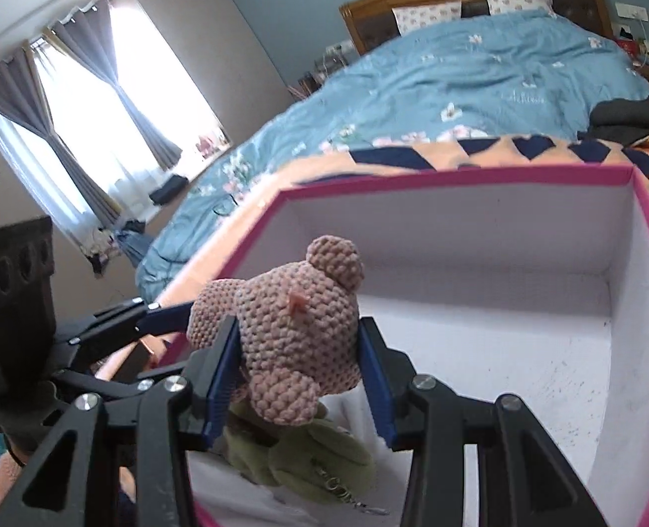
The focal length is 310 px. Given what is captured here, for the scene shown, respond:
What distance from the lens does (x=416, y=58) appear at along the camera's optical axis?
0.998 metres

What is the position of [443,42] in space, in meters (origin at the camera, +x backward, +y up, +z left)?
(-1.033, 0.975, -0.563)

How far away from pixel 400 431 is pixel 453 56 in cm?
111.5

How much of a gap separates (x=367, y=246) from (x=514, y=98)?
0.627 meters

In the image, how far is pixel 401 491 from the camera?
0.504 feet

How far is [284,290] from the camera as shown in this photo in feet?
0.371

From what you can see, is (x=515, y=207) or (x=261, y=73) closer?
(x=515, y=207)

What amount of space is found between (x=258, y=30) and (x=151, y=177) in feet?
5.636

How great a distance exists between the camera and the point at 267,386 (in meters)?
0.098

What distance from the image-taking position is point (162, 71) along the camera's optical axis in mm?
1898

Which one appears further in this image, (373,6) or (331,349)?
(373,6)

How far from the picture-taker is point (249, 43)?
2280 millimetres

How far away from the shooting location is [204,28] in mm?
1941

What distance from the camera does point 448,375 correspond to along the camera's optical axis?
19.8 cm

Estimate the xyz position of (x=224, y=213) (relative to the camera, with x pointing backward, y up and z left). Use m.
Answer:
(-0.832, 0.141, 0.283)

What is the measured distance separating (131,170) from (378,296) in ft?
8.023

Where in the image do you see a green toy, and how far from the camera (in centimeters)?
(310, 464), 14.2 centimeters

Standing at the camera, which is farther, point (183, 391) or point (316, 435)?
point (316, 435)

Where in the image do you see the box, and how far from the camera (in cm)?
(459, 175), 18.0 cm
